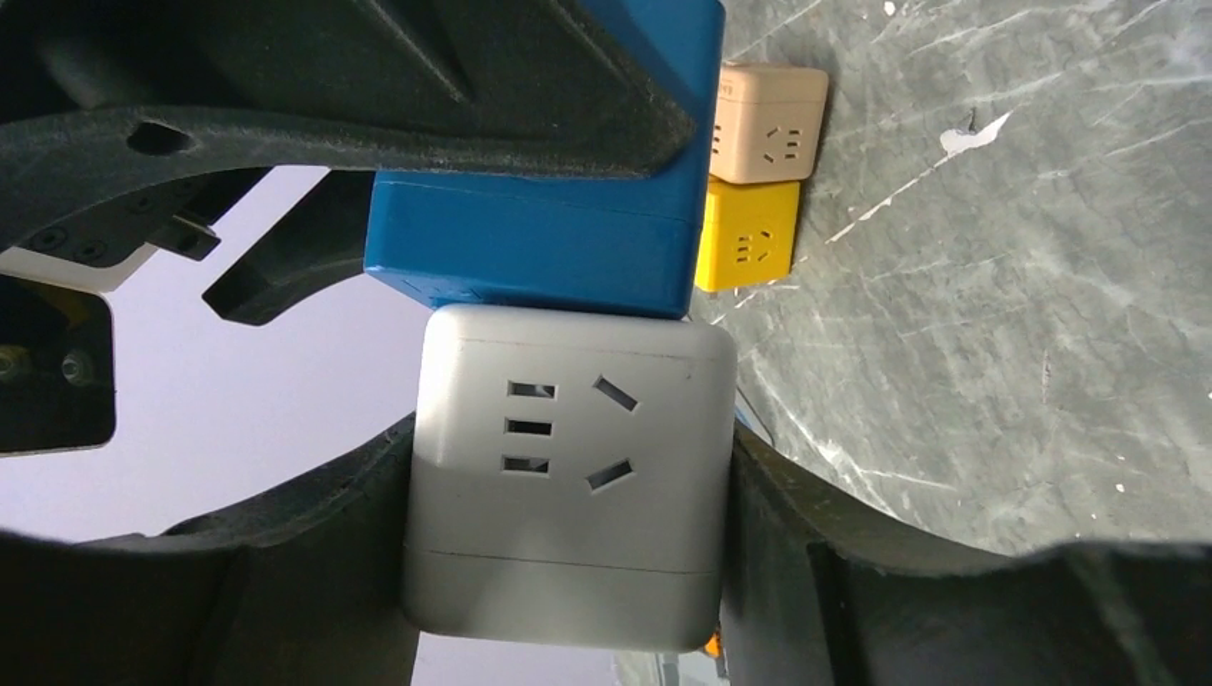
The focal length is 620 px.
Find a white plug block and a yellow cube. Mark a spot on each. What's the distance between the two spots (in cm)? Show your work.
White plug block: pixel (573, 442), depth ≈ 10.5 cm
Yellow cube: pixel (746, 243), depth ≈ 35.4 cm
Difference in the image plane ≈ 11.5 cm
Depth difference = 35.4 − 10.5 = 24.9 cm
Straight-line distance = √(difference in the image plane² + depth difference²) = √(11.5² + 24.9²) = 27.4 cm
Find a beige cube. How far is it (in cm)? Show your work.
Location: (772, 93)
Opposite edges: (762, 182), (775, 64)
Apparent span = √((775 − 762)² + (182 − 64)²) = 119 px
Actual span ≈ 6.0 cm
Depth = focal length × actual span ÷ apparent span = 620 × 6.0 ÷ 119 = 31.3 cm
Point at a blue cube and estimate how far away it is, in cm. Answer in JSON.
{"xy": [558, 243], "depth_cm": 10.6}
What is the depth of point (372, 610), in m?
0.10
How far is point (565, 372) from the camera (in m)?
0.11
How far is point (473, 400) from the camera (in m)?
0.10
